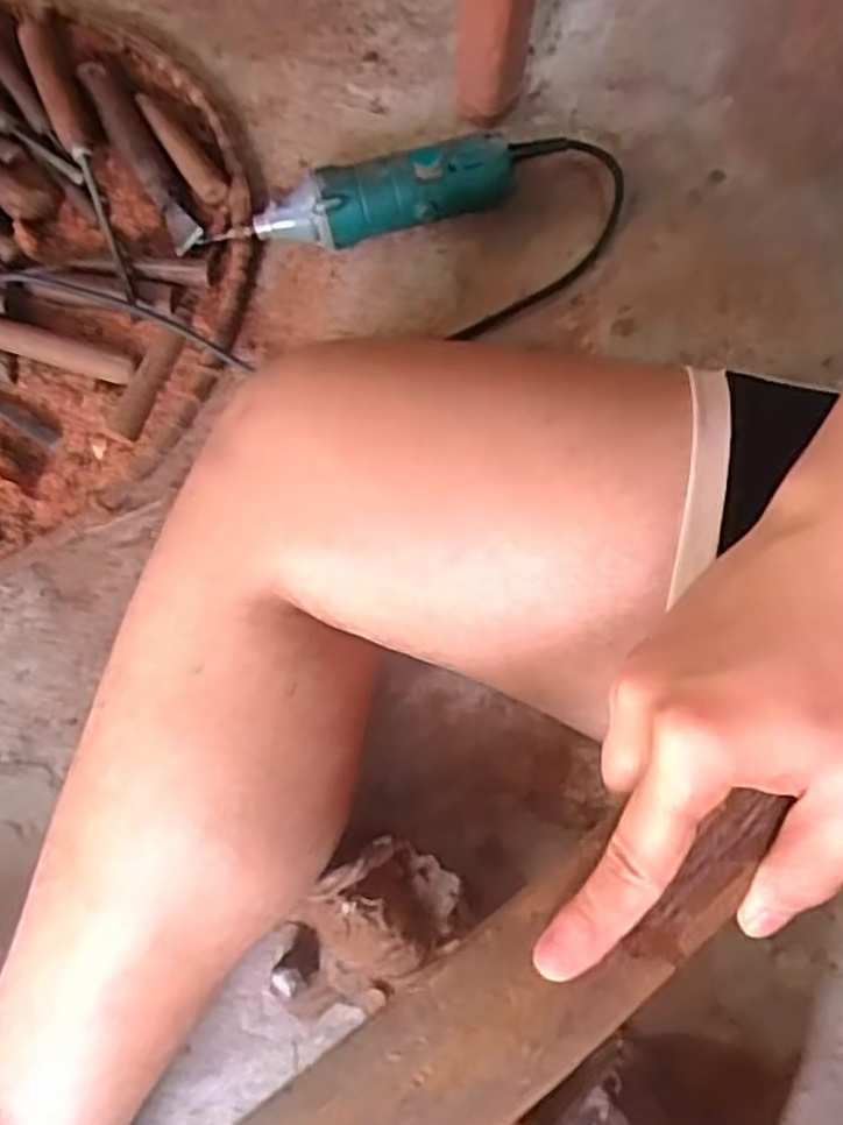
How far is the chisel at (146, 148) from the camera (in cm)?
63.8
